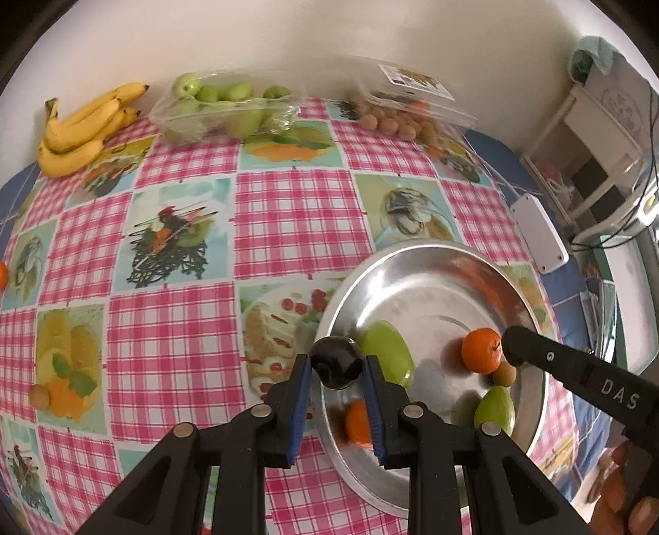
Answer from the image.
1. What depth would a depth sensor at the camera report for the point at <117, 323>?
6.3 in
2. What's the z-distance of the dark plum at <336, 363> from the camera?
4.4 in
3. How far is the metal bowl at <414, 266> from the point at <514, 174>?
15.7 in
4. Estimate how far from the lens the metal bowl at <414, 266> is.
8.4 in
